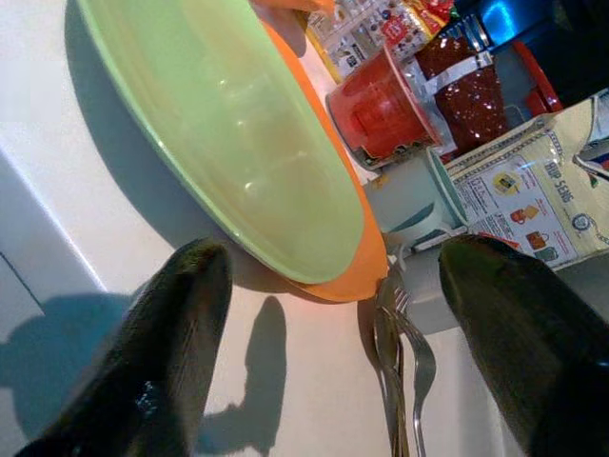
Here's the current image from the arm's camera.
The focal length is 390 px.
What depth would a depth sensor at the camera report for the spot at pixel x=579, y=129? around 391 mm
What depth would a depth sensor at the camera report for the spot at pixel x=540, y=282? around 71 mm
What depth would a depth sensor at the camera report for the spot at pixel x=166, y=86? around 177 mm
What depth would a depth sensor at the camera report for the spot at pixel x=97, y=359? around 60 mm
What depth would a depth sensor at the camera report for the spot at pixel x=506, y=387? around 75 mm
What depth would a depth sensor at the camera report for the spot at pixel x=240, y=20? around 269 mm
